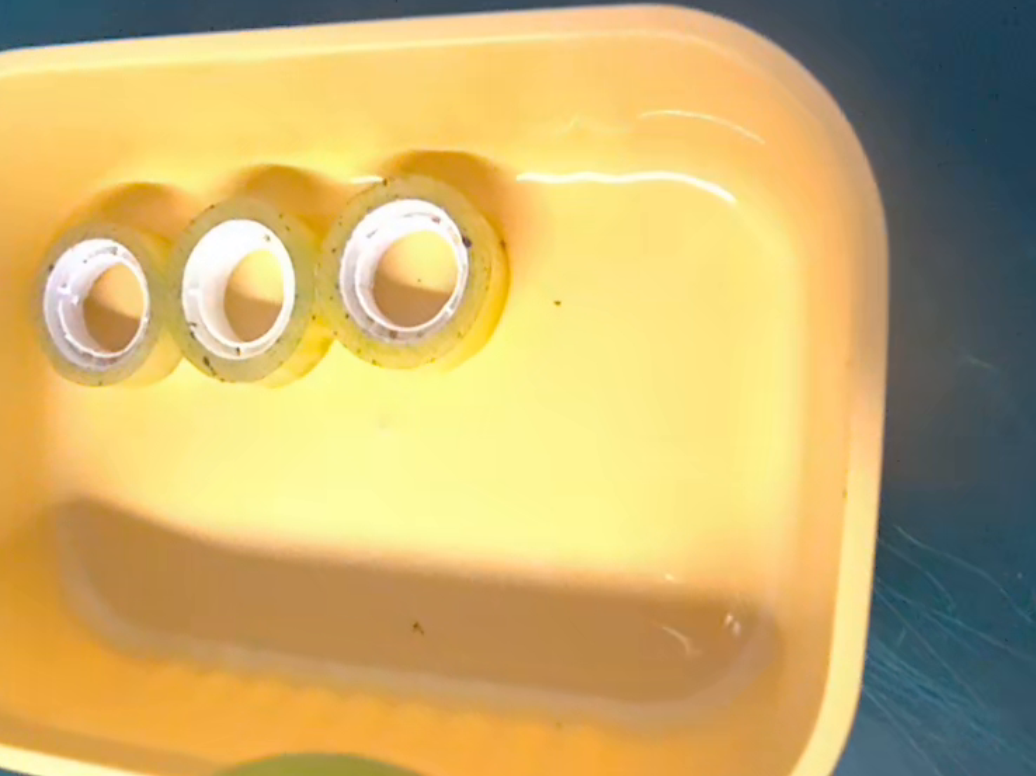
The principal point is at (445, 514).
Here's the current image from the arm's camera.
(1) Relative to the camera, where is the yellower roll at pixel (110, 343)? Axes are x right, y forward, z up; units are millimeters.
Solution: (-102, 281, 41)
